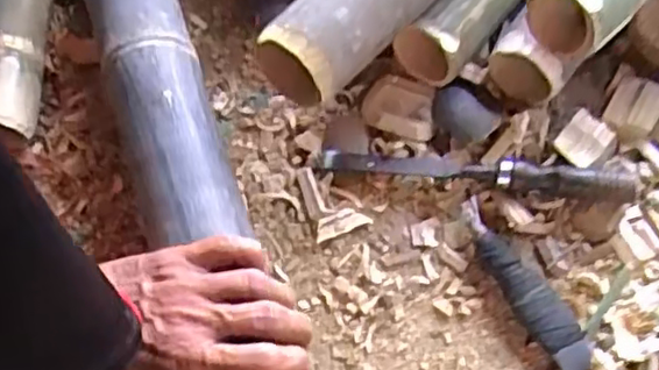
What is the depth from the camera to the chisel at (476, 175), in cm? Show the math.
Edge pixels: (312, 159), (640, 189)
Real size across the view ~ 26.1 cm
Size in the image = sqrt((640 - 312)**2 + (189 - 159)**2) = 329 px
Focal length ~ 740 px
Distance = focal length * real size / size in the image = 740 * 26.1 / 329 = 58.7 cm
